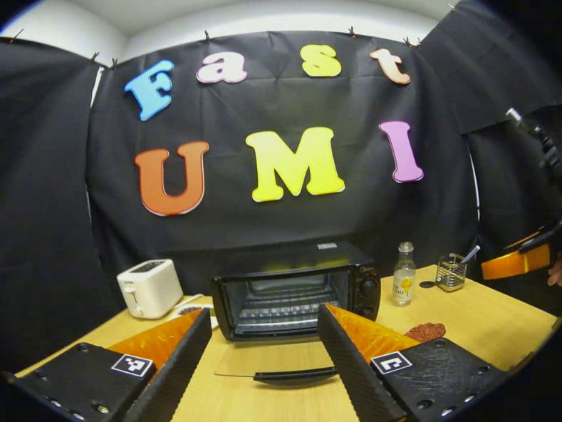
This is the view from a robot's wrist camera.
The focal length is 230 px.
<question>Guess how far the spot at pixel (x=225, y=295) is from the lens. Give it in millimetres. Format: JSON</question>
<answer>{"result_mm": 408}</answer>
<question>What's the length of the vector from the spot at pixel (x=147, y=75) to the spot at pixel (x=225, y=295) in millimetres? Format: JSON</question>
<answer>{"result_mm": 1125}</answer>
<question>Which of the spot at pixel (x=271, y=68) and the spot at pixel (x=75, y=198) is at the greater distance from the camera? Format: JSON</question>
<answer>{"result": "spot at pixel (x=271, y=68)"}</answer>
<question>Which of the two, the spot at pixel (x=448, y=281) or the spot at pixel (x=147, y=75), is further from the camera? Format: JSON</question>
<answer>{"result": "spot at pixel (x=147, y=75)"}</answer>
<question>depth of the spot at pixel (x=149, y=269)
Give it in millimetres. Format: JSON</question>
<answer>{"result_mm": 560}</answer>
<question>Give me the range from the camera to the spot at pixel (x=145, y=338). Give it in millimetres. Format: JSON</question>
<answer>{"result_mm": 85}</answer>
